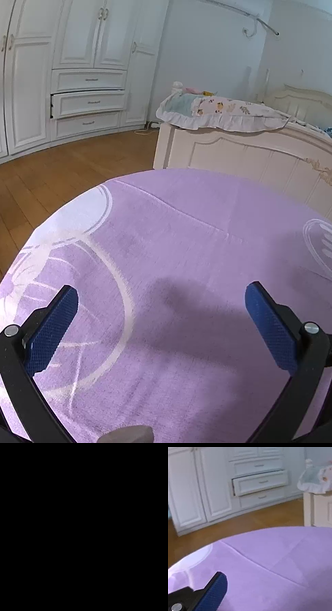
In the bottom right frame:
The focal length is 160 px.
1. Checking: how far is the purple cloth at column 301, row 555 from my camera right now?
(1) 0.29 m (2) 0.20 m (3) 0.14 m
(1) 0.29 m
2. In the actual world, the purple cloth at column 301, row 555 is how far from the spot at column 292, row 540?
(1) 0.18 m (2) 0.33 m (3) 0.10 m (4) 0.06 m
(4) 0.06 m
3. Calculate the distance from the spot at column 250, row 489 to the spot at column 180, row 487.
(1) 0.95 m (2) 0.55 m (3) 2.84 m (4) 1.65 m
(1) 0.95 m
